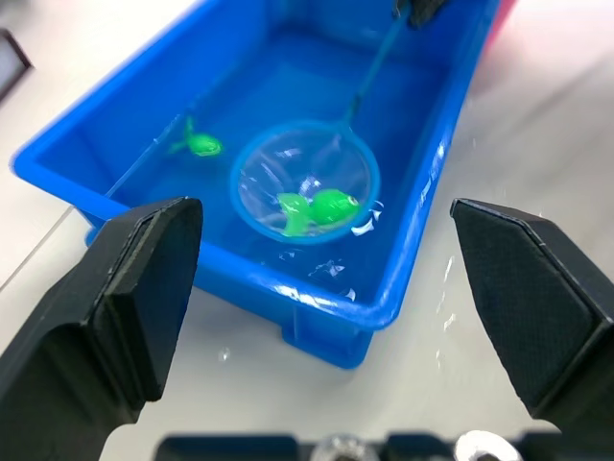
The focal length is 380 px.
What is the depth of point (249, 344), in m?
0.216
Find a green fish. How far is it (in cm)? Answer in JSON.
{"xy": [331, 206], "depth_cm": 21.6}
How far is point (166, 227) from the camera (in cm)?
7.1
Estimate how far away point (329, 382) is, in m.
0.210
